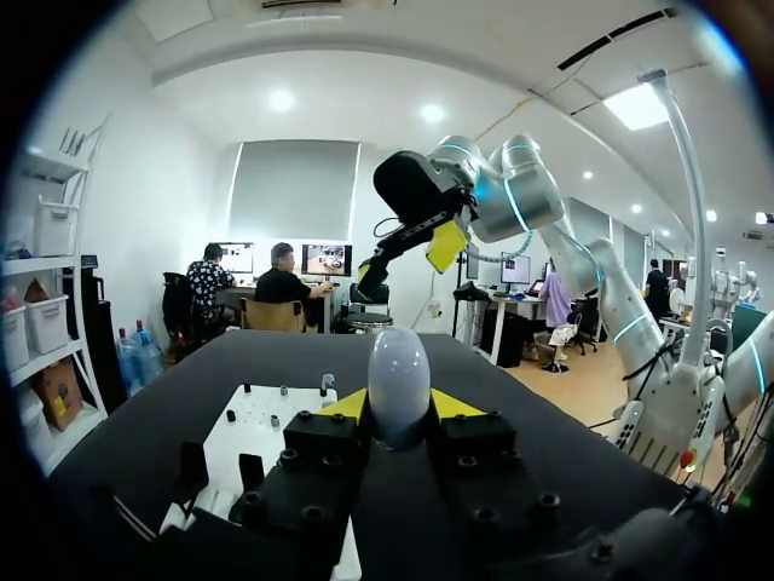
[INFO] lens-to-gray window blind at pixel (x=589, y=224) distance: 3590 millimetres
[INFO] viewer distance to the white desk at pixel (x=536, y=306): 3227 millimetres
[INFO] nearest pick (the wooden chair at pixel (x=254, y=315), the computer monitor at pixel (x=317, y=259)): The wooden chair
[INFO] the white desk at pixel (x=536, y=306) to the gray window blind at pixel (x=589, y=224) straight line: 2176 millimetres
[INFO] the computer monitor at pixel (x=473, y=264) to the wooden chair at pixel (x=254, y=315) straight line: 2015 millimetres
